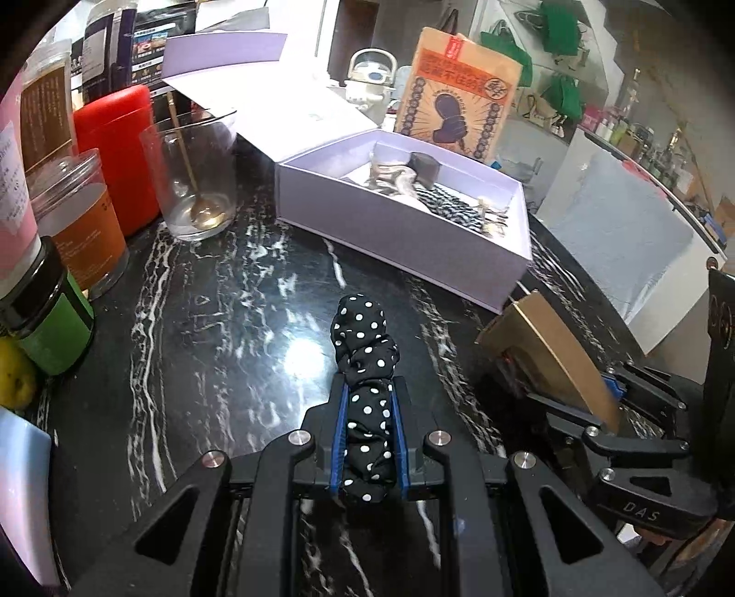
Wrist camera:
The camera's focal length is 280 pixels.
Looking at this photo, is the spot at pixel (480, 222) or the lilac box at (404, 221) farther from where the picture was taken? the spot at pixel (480, 222)
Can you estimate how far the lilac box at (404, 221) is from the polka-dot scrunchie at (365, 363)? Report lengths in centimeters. 13cm
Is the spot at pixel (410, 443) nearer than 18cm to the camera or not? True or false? true
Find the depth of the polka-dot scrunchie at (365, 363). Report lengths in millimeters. 116mm
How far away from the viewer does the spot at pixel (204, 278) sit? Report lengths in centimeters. 19cm
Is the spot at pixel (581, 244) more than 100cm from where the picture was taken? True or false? false
